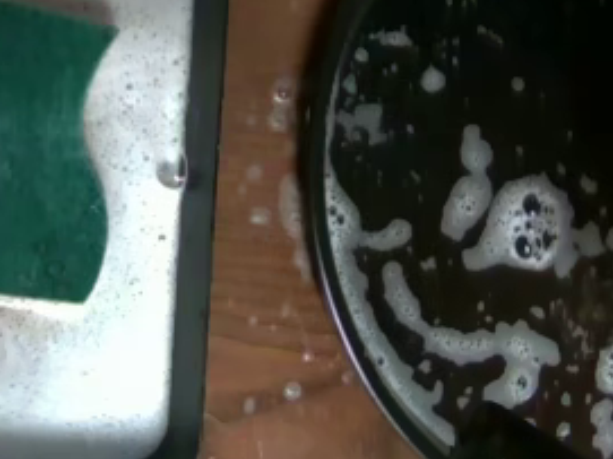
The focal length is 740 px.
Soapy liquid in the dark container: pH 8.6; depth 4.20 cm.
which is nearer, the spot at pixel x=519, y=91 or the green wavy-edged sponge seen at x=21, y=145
the green wavy-edged sponge seen at x=21, y=145
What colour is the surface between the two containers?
The surface between them is brown.
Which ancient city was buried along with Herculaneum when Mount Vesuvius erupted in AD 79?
Pompeii
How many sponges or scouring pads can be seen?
One
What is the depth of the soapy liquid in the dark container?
The depth of the soapy liquid is 4.20 cm.
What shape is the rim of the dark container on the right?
The rim is curved, like part of a circle.
